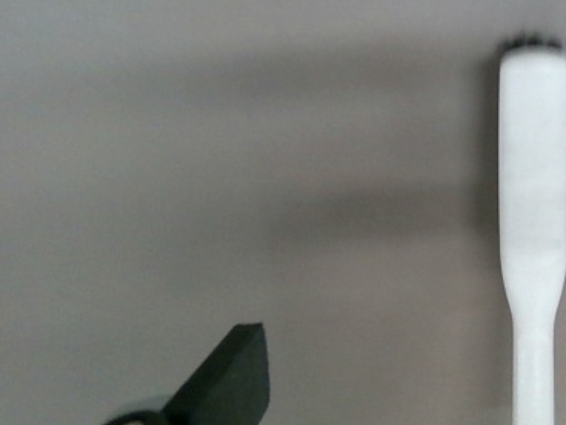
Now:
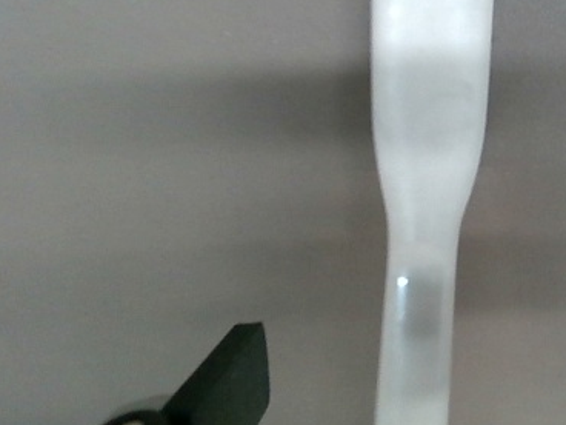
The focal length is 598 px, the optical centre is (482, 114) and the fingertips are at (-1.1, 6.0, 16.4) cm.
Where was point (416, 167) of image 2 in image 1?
[529, 288]
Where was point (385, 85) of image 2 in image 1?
[508, 242]
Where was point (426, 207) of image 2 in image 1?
[536, 310]
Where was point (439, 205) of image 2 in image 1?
[543, 309]
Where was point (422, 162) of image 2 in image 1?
[532, 286]
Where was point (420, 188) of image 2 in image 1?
[532, 300]
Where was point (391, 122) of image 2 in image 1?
[513, 263]
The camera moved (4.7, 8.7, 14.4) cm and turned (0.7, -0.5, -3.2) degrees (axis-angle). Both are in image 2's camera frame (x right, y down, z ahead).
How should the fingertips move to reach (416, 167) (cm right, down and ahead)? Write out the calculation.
Match in image 1: (529, 288)
Lens distortion: small
Without the rotation = (529, 288) rotated by (-0.7, 0.5, 3.2) degrees = (524, 299)
Disparity in y = 299 - 167 = 132 px
Pixels from centre = 299 - 114 = 185 px
Depth = (focal length * move down - pixels from centre * move ahead) / disparity = (598 * 8.7 - 185 * 14.4) / 132 = (5202.6 - 2664) / 132 = 2538.6 / 132 = 19.2 cm
Right of the camera = (x - centre x) * depth / focal length = (416 - 482) * 19.2 / 598 = -2.1 cm
Down from the camera = (y - centre y) * depth / focal length = (167 - 114) * 19.2 / 598 = 1.7 cm
Offset = (right, down, depth) - fingertips = (-2.1, 1.7, 19.2) - (-1.1, 6.0, 16.4) = (-1.0, -4.3, 2.8) cm
Is that point where the fingertips would close? no
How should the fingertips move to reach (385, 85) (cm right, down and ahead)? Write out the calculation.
Match in image 1: (508, 242)
Lens distortion: small
Without the rotation = (508, 242) rotated by (-0.7, 0.5, 3.2) degrees = (506, 251)
Disparity in y = 251 - 85 = 166 px
Pixels from centre = 251 - 114 = 137 px
Depth = (focal length * move down - pixels from centre * move ahead) / disparity = (598 * 8.7 - 137 * 14.4) / 166 = (5202.6 - 1972.8) / 166 = 3229.8 / 166 = 19.5 cm
Right of the camera = (x - centre x) * depth / focal length = (385 - 482) * 19.5 / 598 = -3.2 cm
Down from the camera = (y - centre y) * depth / focal length = (85 - 114) * 19.5 / 598 = -0.9 cm
Offset = (right, down, depth) - fingertips = (-3.2, -0.9, 19.5) - (-1.1, 6.0, 16.4) = (-2.1, -6.9, 3.1) cm
Is that point where the fingertips would close? no
